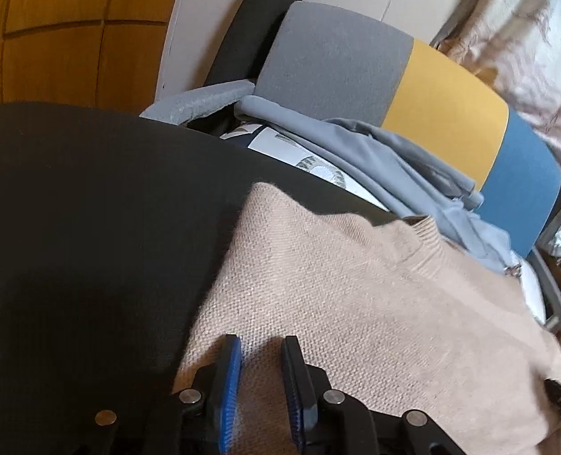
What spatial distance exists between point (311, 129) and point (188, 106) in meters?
0.281

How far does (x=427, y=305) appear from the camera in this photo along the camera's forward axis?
0.562 ft

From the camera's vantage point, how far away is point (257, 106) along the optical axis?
2.075 feet

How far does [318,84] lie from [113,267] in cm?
75.5

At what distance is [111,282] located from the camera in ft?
0.408

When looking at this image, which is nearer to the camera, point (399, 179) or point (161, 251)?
point (161, 251)

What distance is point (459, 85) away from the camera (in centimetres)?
62.3

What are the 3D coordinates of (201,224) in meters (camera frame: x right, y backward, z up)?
(-0.053, -0.183, 0.003)

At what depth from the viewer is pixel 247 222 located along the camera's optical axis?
16.5 cm

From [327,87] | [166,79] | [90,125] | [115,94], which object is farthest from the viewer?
[166,79]

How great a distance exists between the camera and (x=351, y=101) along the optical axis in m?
0.712

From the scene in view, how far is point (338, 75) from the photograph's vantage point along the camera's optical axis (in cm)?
69.5

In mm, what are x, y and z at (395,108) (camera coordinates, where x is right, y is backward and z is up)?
(329, -691, 347)

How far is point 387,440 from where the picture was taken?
5.9cm

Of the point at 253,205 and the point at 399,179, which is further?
the point at 399,179

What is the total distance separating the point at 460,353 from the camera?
146mm

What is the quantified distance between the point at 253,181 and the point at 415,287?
0.535 feet

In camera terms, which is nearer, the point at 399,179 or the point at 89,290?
the point at 89,290

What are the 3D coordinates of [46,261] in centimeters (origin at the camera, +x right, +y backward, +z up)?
(-13.4, -11.7, -1.4)

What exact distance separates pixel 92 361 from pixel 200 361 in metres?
0.051

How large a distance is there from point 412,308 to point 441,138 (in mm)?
727

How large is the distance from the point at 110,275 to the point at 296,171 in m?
0.224

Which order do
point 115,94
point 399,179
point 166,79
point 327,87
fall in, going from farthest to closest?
1. point 166,79
2. point 115,94
3. point 327,87
4. point 399,179
